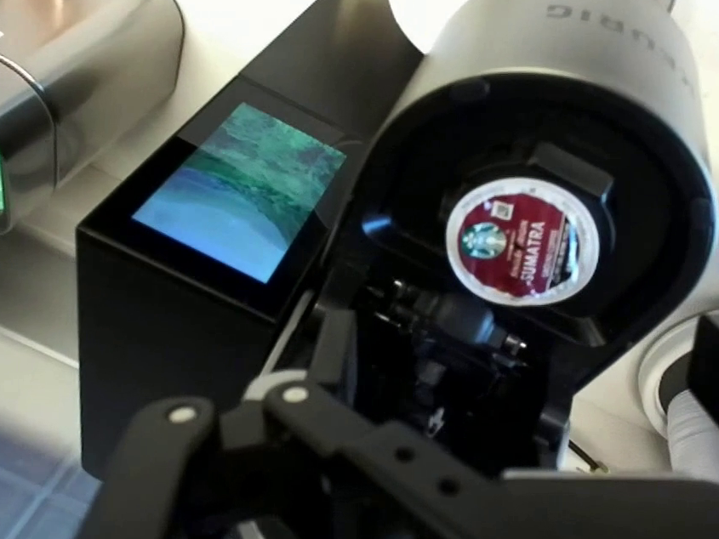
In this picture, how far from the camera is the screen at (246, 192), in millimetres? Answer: 266
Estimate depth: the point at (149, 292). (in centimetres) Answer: 24.1
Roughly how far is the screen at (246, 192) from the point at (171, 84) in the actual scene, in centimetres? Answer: 35.5
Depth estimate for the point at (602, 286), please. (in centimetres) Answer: 22.2
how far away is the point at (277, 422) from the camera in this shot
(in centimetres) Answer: 11.0
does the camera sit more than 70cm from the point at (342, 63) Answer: no
